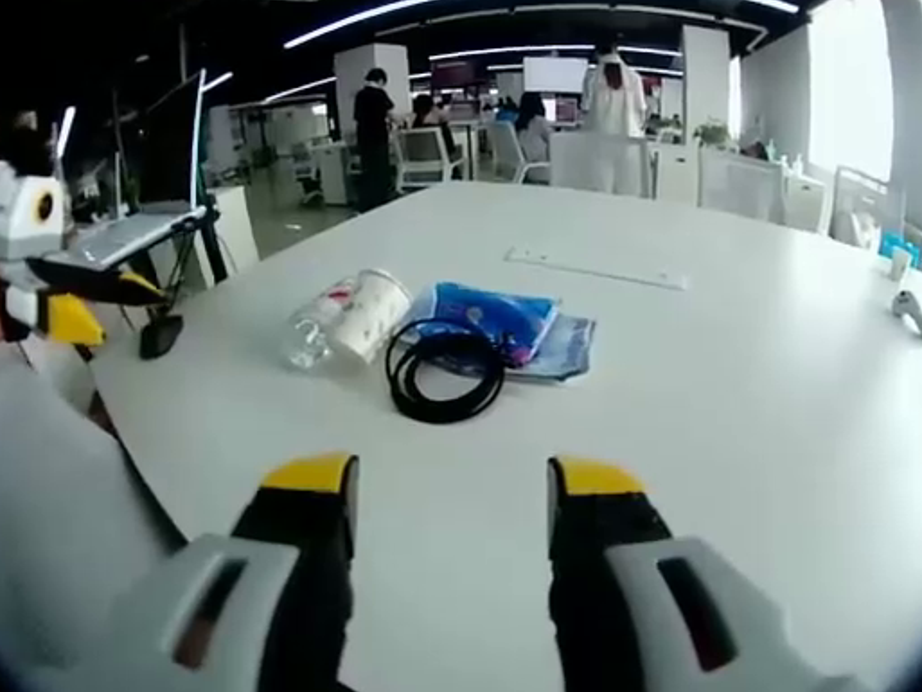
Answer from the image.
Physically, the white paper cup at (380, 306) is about 87 mm in length.
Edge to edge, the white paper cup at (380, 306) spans 50 mm.
